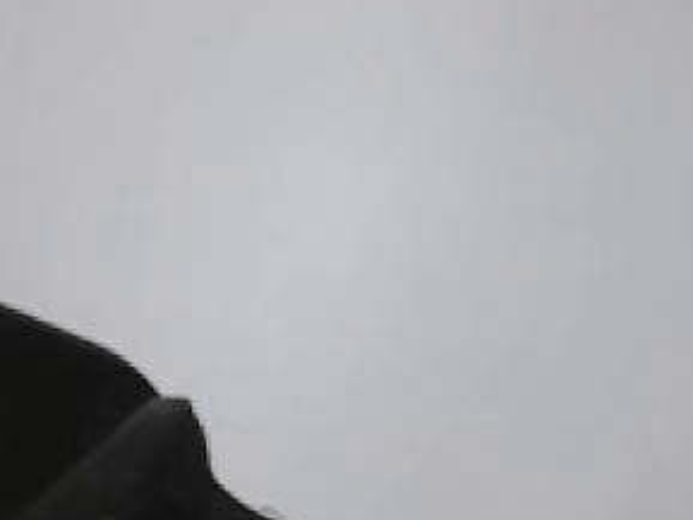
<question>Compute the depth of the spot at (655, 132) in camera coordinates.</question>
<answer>around 34.7 cm</answer>
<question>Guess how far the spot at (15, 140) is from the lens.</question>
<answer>around 36.6 cm</answer>
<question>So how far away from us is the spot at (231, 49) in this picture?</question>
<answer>around 37.0 cm</answer>
